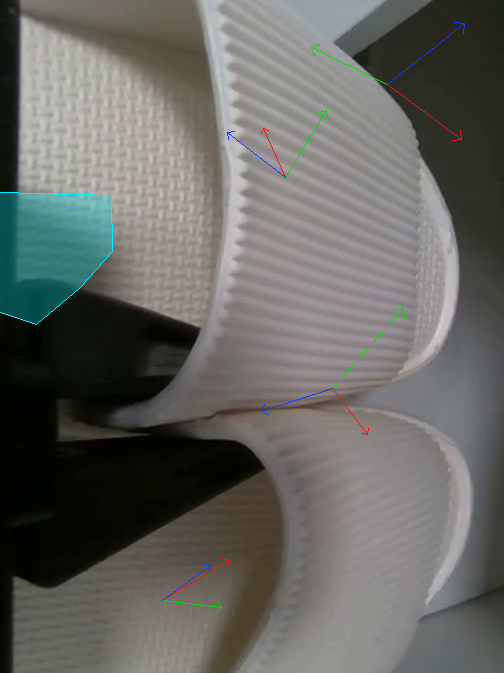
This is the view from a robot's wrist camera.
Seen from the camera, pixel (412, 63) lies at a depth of 29.6 cm.
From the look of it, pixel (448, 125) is 30.3 cm from the camera.
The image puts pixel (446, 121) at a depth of 30.2 cm.
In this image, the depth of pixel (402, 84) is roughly 29.4 cm.
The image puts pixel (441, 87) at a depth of 30.2 cm.
